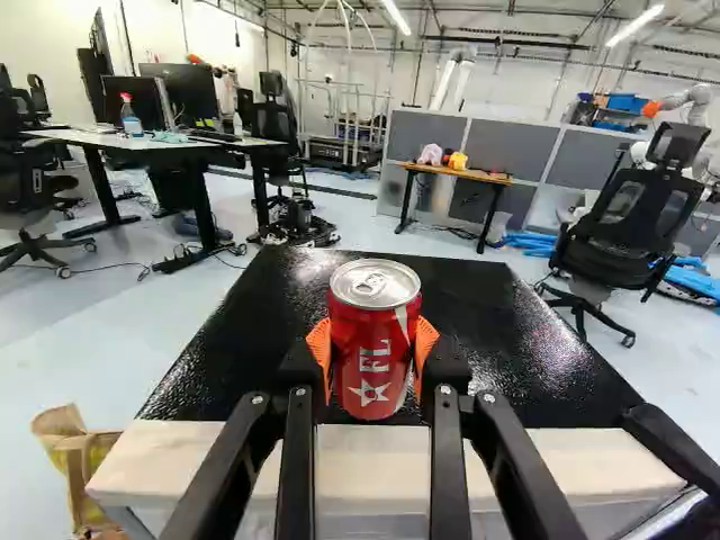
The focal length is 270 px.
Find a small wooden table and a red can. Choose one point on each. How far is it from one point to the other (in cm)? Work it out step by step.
Small wooden table: pixel (456, 172), depth ~ 239.8 cm
Red can: pixel (374, 326), depth ~ 15.4 cm
Difference across the image ~ 125.1 cm
Depth difference = 239.8 - 15.4 = 224.4 cm
Total distance = sqrt(difference across the image**2 + depth difference**2) = sqrt(125.1**2 + 224.4**2) = 256.9 cm
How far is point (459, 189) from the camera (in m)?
2.981
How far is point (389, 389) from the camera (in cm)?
18.6
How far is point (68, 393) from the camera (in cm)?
100.1
